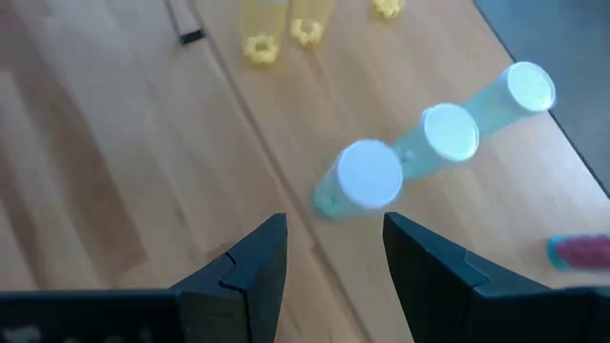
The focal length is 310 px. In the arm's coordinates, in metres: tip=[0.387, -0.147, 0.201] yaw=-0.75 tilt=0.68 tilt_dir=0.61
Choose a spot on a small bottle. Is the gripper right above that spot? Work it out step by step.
Small bottle: at (272, 18)
Spot straight below the gripper: (311, 240)
Offset right in the image ≈ -0.027 m
Offset up in the image ≈ 0.113 m
Image right, in the arm's axes = (cos(yaw), sin(yaw)) = (cos(-0.75), sin(-0.75)) = (0.732, -0.682)
Image up, in the arm's axes = (-sin(yaw), cos(yaw)) = (0.682, 0.732)
Move = offset right × image right + offset up × image up = -0.027 × (0.732, -0.682) + 0.113 × (0.682, 0.732) = (0.057, 0.101) m
Goal = tip + move = (0.387, -0.147) + (0.057, 0.101) = (0.444, -0.046) m
Length of the move = √(0.057² + 0.101²) = 0.116 m
Lined up (within 0.02 m)? 0.116 ≥ 0.02, so no
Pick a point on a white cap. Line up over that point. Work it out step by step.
White cap: at (450, 125)
Spot straight below the gripper: (311, 240)
Offset right in the image ≈ 0.050 m
Offset up in the image ≈ 0.043 m
Image right, in the arm's axes = (cos(yaw), sin(yaw)) = (cos(-0.75), sin(-0.75)) = (0.732, -0.682)
Image up, in the arm's axes = (-sin(yaw), cos(yaw)) = (0.682, 0.732)
Move = offset right × image right + offset up × image up = 0.050 × (0.732, -0.682) + 0.043 × (0.682, 0.732) = (0.066, -0.003) m
Goal = tip + move = (0.387, -0.147) + (0.066, -0.003) = (0.453, -0.150) m
Length of the move = √(0.066² + (-0.003)²) = 0.066 m
Lined up to begin with (within 0.02 m)? 0.066 ≥ 0.02, so no
